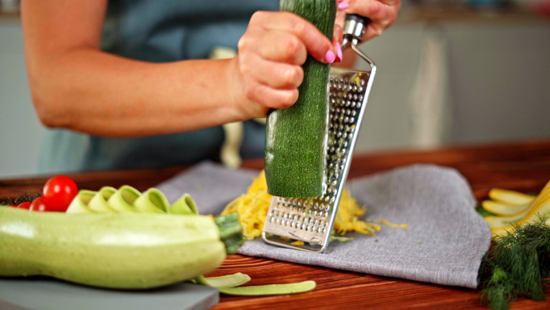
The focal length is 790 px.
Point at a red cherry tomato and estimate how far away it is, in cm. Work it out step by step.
Position in the image: (59, 193)
Edges: (49, 210), (69, 177)
Size in the image = √((69 − 49)² + (210 − 177)²) = 39 px
Actual size ≈ 3.0 cm
Distance = focal length × actual size / size in the image = 790 × 3.0 / 39 = 60.8 cm
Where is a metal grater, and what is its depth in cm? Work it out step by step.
Position in the image: (338, 158)
Edges: (297, 249), (367, 19)
Size in the image = √((367 − 297)² + (249 − 19)²) = 240 px
Actual size ≈ 22.1 cm
Distance = focal length × actual size / size in the image = 790 × 22.1 / 240 = 72.7 cm
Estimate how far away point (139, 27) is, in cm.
100.1
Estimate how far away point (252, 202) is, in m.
0.764
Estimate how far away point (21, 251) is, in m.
0.587
